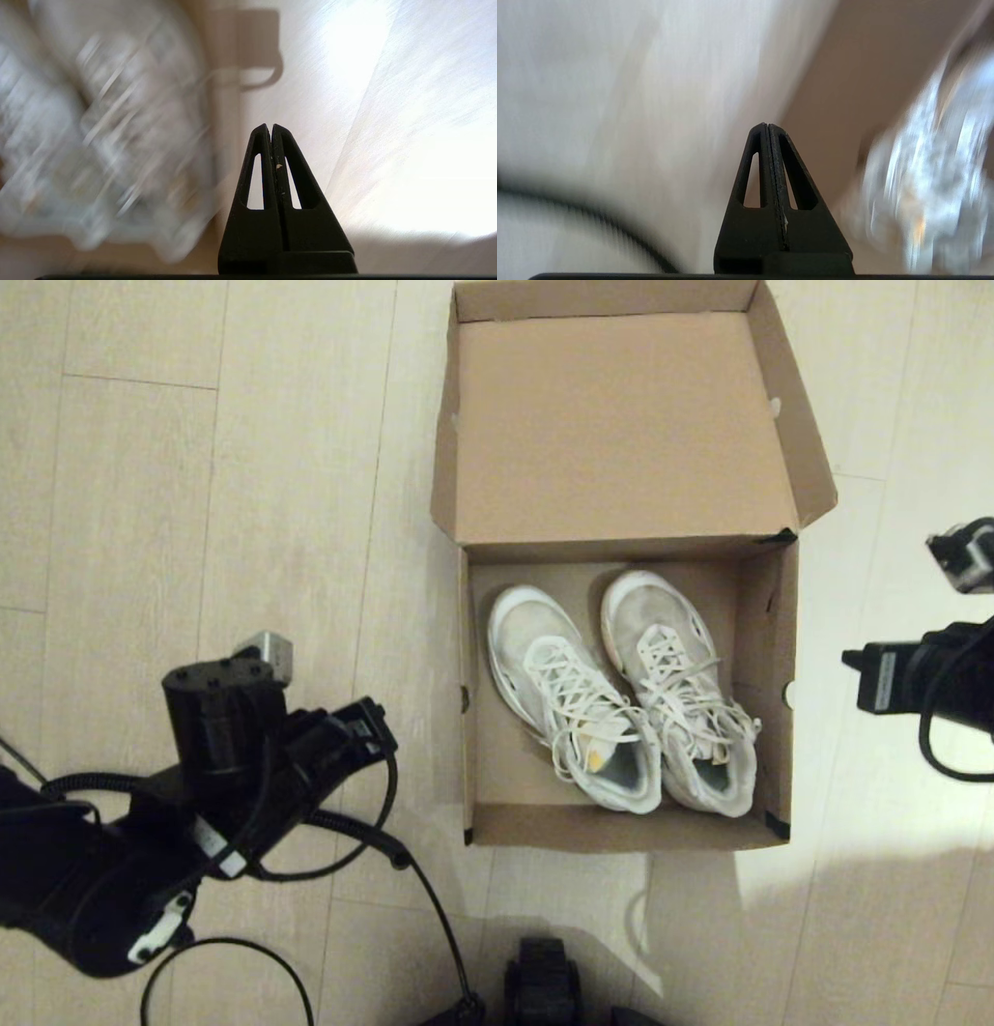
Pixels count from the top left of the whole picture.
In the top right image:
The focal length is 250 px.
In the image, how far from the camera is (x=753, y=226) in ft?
0.239

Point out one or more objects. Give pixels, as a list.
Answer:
- box wall (846,97)

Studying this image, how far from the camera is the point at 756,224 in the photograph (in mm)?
74
